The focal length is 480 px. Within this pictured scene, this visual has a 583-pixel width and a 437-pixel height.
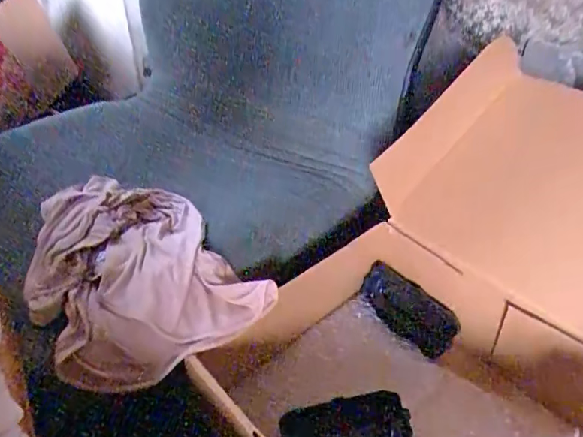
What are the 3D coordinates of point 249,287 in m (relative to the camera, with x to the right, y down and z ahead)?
(-0.038, 0.061, 0.429)

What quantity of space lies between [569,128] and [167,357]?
1.715 feet

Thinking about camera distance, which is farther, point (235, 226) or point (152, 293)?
point (235, 226)

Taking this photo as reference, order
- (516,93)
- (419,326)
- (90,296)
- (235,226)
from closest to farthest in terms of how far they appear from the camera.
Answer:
1. (90,296)
2. (419,326)
3. (516,93)
4. (235,226)

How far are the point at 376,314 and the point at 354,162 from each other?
0.193m

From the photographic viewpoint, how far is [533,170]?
621 mm

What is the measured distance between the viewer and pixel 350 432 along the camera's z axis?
42.5 cm

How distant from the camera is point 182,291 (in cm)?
42.3

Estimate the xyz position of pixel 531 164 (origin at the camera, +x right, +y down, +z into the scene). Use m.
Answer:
(0.306, -0.069, 0.613)

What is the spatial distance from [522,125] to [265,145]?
12.82 inches

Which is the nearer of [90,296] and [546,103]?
[90,296]

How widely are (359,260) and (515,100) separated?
263 mm

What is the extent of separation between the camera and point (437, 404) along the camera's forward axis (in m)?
0.463

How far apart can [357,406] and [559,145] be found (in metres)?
0.408

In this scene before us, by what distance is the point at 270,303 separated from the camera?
17.36 inches

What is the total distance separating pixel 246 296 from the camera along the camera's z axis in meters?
0.427

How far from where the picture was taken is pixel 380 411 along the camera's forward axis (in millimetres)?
424

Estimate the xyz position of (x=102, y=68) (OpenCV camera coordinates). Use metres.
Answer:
(-0.434, -0.344, 1.105)

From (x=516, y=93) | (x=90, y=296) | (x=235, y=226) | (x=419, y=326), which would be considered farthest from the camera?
(x=235, y=226)

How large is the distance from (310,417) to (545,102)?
44.7cm

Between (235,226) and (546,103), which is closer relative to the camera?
(546,103)

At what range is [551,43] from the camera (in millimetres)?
732

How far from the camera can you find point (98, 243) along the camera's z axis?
0.457m
